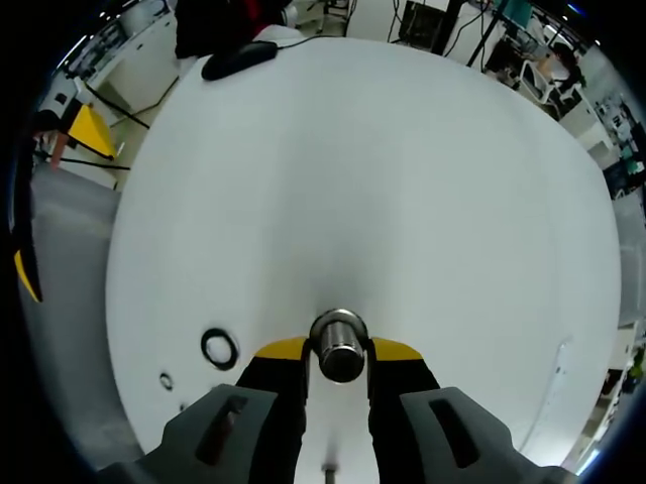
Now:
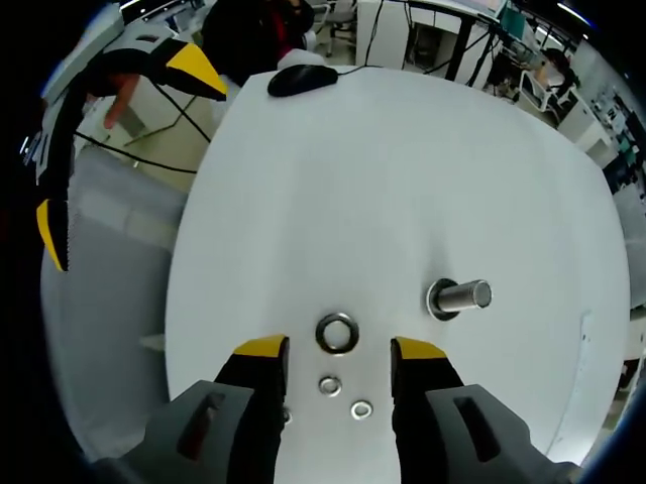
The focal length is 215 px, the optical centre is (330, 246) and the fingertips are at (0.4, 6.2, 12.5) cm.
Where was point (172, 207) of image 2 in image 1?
[108, 206]
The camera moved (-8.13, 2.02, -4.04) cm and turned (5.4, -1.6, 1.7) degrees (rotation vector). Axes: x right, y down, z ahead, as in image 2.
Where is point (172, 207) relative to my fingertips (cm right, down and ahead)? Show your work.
Match in image 1: (108, 206)
Lens distortion: too large to triangulate
Estimated depth: about 20.5 cm
Right of the camera: about -19.1 cm
Down from the camera: about -4.8 cm
Offset = (right, down, depth) - fingertips = (-19.1, -4.8, 20.5) - (0.4, 6.2, 12.5) = (-19.5, -11.0, 8.0) cm
Is that point where the fingertips would close? no
